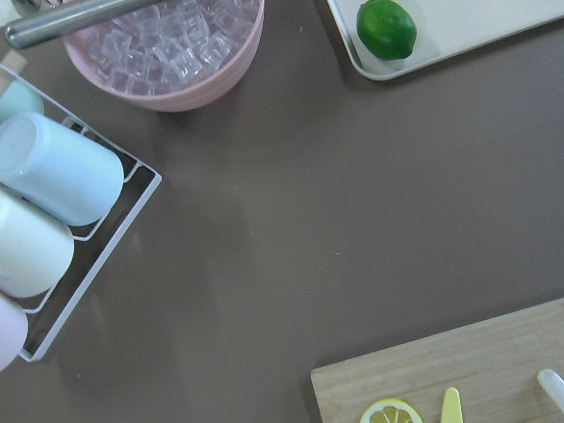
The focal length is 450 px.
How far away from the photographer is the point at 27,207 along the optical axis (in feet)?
1.13

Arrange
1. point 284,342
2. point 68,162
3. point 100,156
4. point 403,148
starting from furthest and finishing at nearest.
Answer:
point 403,148 > point 284,342 > point 100,156 > point 68,162

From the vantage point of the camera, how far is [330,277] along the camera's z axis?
428mm

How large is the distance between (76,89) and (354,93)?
0.31 meters

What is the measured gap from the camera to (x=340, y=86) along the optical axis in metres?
0.47

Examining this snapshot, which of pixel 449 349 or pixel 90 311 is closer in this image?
pixel 449 349

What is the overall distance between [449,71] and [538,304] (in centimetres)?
24.3

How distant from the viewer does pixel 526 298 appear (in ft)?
1.32

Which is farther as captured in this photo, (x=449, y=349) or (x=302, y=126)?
(x=302, y=126)

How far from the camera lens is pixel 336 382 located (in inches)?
15.40

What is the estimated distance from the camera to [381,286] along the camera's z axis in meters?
0.42

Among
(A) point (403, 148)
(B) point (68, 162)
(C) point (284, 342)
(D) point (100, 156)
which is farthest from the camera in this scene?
(A) point (403, 148)

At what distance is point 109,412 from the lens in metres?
0.42

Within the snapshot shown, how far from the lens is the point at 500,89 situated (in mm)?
450

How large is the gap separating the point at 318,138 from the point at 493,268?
0.689ft

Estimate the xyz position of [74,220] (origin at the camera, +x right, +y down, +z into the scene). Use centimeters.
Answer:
(-17.3, 0.7, 37.5)

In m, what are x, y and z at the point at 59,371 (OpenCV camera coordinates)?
(-0.217, 0.156, 0.439)

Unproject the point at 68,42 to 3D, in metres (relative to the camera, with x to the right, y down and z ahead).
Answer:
(-0.196, -0.155, 0.415)

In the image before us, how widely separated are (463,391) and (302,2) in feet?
1.40

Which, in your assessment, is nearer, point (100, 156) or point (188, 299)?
point (100, 156)

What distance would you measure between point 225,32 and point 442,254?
29.5cm

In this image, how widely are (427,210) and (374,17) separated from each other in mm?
194

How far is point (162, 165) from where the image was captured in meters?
0.48
